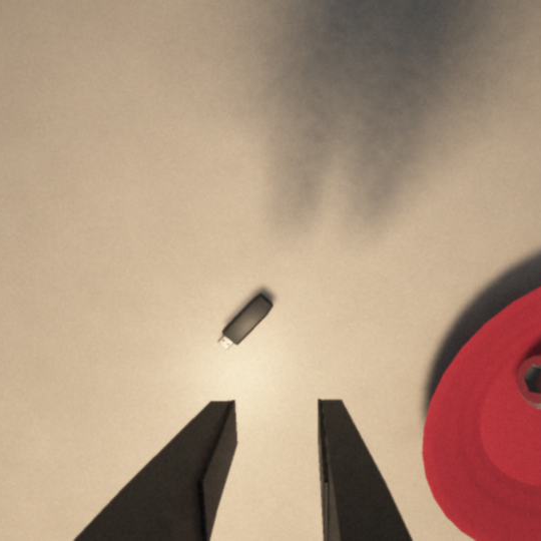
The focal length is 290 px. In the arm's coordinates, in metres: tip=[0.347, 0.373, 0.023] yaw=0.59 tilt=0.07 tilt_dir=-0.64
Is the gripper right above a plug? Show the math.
Plug: pixel (245, 321)
Spot straight below the gripper: (286, 322)
Gap right in the picture ≈ -0.023 m
Gap up in the picture ≈ 0.005 m
Picture right, in the arm's axes = (cos(yaw), sin(yaw)) = (cos(0.59), sin(0.59)) = (0.831, 0.556)
Picture up, in the arm's axes = (-sin(yaw), cos(yaw)) = (-0.556, 0.831)
Move = gap right × picture right + gap up × picture up = -0.023 × (0.831, 0.556) + 0.005 × (-0.556, 0.831) = (-0.022, -0.009) m
Goal = tip + move = (0.347, 0.373) + (-0.022, -0.009) = (0.325, 0.364) m
Distance to move = √((-0.022)² + (-0.009)²) = 0.024 m
Lined up (within 0.02 m)? 0.024 ≥ 0.02, so no
